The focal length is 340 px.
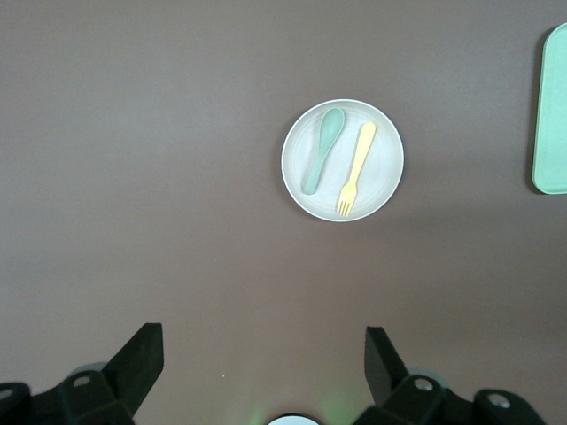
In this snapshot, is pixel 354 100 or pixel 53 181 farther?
pixel 53 181

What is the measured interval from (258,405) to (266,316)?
0.641 feet

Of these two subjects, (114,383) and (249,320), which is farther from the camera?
(249,320)

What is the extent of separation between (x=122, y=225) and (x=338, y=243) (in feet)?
1.279

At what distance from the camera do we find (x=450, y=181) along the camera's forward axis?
585 millimetres

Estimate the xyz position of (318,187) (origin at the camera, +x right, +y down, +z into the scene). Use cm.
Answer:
(5.5, -5.0, 59.2)

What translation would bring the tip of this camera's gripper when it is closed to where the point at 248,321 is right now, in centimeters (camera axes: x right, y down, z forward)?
(-6.1, 13.7, 48.4)

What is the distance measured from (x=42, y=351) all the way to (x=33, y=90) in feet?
1.617

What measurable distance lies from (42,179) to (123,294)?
0.823ft

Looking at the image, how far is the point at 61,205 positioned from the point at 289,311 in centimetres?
45.5

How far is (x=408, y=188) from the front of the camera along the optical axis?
591 millimetres

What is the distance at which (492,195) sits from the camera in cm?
58.8

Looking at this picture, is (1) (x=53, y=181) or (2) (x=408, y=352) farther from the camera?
(2) (x=408, y=352)

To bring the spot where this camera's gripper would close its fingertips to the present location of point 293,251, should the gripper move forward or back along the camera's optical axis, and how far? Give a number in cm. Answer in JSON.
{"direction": "forward", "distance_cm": 45.5}

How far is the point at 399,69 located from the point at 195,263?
1.580 ft

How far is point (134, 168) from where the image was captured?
59.5 cm

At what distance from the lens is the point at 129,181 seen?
600mm

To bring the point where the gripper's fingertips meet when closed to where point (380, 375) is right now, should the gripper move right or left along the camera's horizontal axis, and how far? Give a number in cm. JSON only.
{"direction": "right", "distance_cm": 4.5}

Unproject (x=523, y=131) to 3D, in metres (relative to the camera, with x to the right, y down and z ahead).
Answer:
(0.393, -0.141, 0.564)

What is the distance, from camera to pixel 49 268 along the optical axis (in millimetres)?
638

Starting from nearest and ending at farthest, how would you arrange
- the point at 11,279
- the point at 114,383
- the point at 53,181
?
the point at 114,383, the point at 53,181, the point at 11,279

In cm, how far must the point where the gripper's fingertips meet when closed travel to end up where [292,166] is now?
44.5

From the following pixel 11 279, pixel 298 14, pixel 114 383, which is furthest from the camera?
pixel 11 279

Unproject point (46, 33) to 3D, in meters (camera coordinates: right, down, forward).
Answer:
(-0.389, -0.297, 0.553)

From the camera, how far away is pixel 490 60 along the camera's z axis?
0.544m

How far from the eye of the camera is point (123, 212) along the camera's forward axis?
612 mm

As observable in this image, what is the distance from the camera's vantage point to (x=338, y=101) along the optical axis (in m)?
0.553
